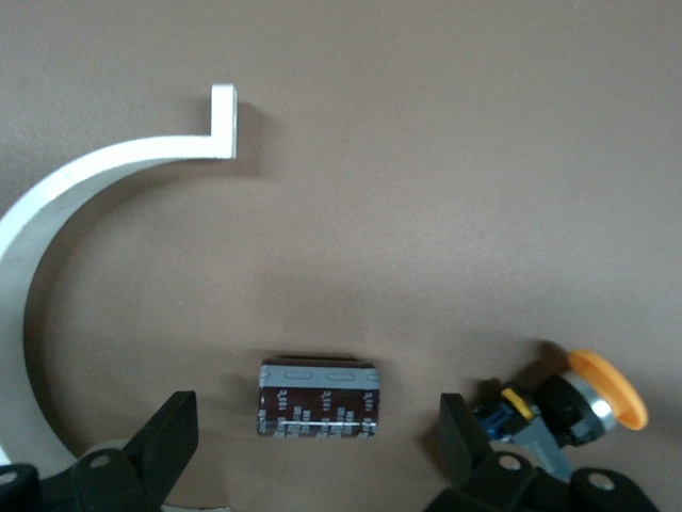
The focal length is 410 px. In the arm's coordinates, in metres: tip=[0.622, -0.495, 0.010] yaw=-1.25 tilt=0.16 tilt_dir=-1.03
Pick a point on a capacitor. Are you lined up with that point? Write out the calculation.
Capacitor: pixel (318, 399)
Where the gripper would land: (318, 416)
Offset right in the picture ≈ -0.001 m
Offset up in the picture ≈ 0.012 m
Picture right, in the arm's axes = (cos(yaw), sin(yaw)) = (cos(-1.25), sin(-1.25)) = (0.315, -0.949)
Picture up, in the arm's axes = (-sin(yaw), cos(yaw)) = (0.949, 0.315)
Move = offset right * picture right + offset up * picture up = -0.001 * (0.315, -0.949) + 0.012 * (0.949, 0.315) = (0.011, 0.005) m
Target = tip + move = (0.622, -0.495) + (0.011, 0.005) = (0.633, -0.490) m
Length of the move = sqrt(0.011^2 + 0.005^2) = 0.012 m
Lined up (within 0.02 m)? 0.012 < 0.02, so yes
